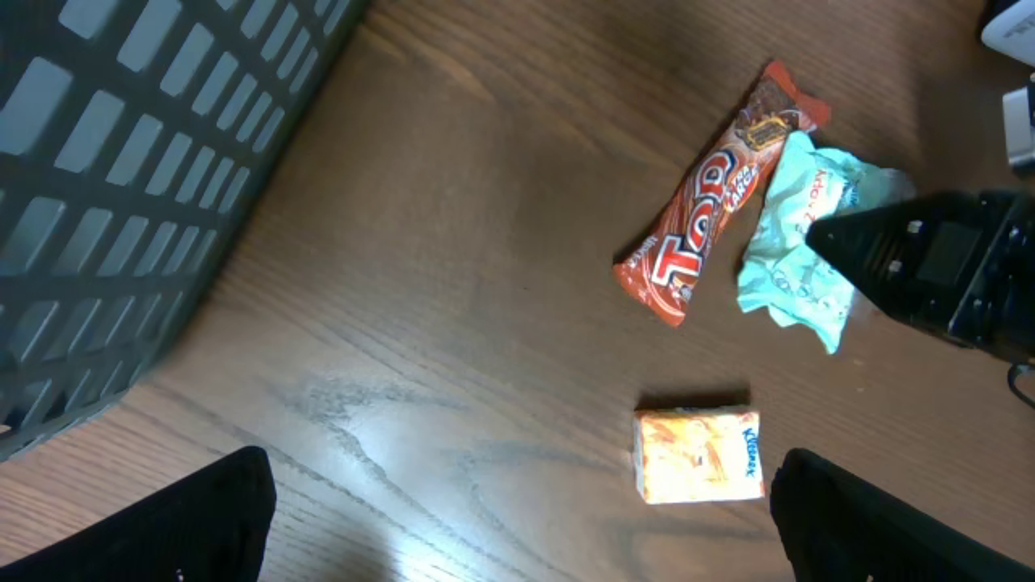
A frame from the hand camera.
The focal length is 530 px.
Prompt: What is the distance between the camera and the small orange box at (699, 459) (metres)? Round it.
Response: Roughly 0.31 metres from the viewpoint.

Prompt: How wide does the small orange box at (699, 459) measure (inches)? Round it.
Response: That'd be about 3 inches.

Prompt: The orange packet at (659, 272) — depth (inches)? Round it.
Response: 12 inches or so.

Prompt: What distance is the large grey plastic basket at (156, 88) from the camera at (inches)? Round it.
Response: I'd say 7 inches.

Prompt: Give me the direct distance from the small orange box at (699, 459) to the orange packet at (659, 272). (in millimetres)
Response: It's about 113 millimetres.

